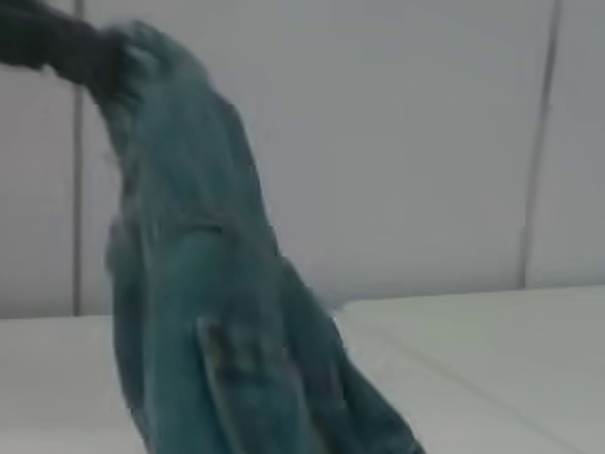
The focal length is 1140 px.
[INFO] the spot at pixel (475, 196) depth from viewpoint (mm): 924
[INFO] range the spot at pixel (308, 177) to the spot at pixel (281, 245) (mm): 56
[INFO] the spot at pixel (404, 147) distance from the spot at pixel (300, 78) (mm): 102
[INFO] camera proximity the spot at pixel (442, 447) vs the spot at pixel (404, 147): spot at pixel (442, 447)
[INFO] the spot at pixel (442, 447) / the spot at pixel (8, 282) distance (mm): 340
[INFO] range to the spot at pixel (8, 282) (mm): 816
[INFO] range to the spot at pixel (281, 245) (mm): 880
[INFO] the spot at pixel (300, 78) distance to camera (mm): 844
